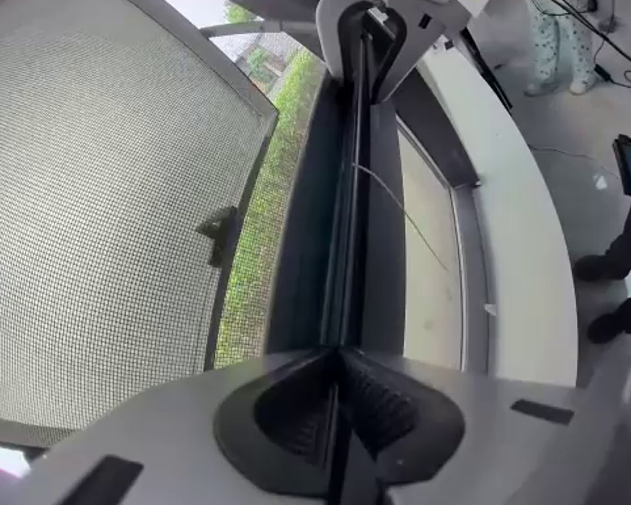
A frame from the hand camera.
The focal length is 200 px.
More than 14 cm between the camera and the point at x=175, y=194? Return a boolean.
true
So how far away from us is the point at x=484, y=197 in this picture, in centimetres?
62.3 cm
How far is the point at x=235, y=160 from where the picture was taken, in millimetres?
443 mm
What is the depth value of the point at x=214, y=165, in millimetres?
397 mm
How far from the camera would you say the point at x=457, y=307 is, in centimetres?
60.9 cm
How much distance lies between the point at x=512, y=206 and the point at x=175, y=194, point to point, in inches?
40.0 in
